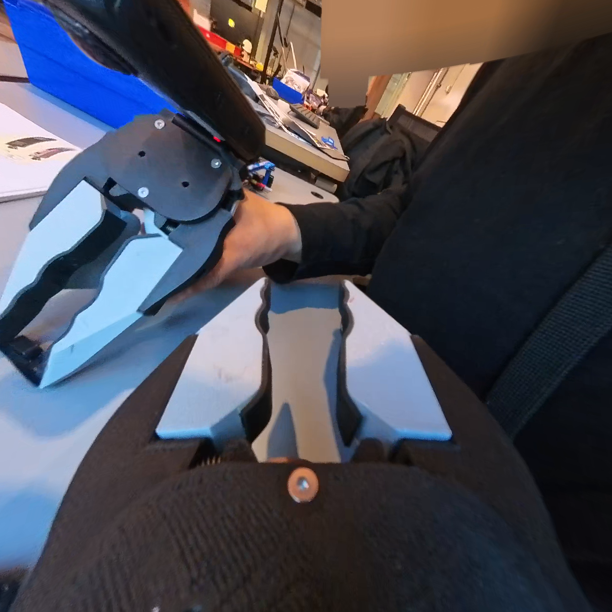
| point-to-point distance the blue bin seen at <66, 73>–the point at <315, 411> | 0.61m |
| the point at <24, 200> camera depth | 0.23m |
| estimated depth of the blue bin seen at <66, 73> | 0.39m |
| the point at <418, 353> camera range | 0.09m |
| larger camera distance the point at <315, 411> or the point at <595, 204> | the point at <315, 411> |
